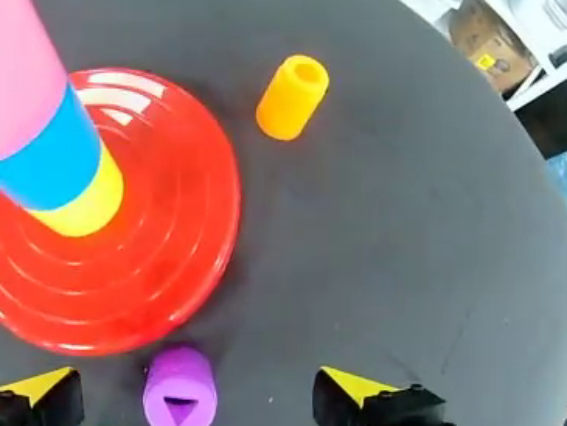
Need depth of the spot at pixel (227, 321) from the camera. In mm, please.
I'd estimate 174 mm.
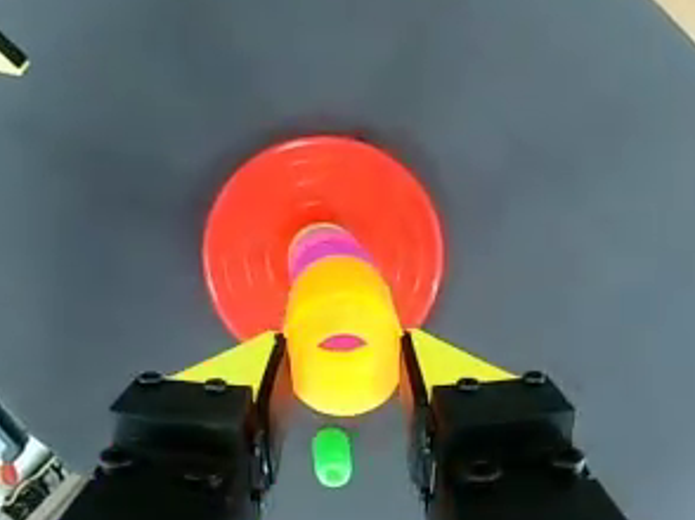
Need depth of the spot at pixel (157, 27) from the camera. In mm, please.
I'd estimate 339 mm.
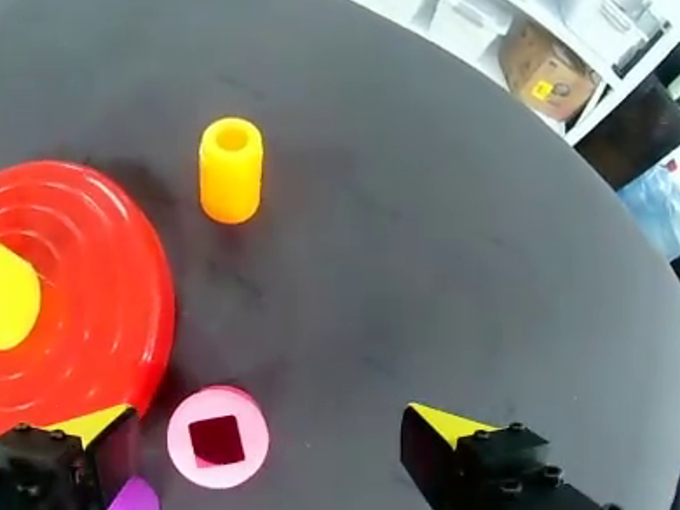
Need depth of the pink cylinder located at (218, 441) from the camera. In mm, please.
I'd estimate 106 mm.
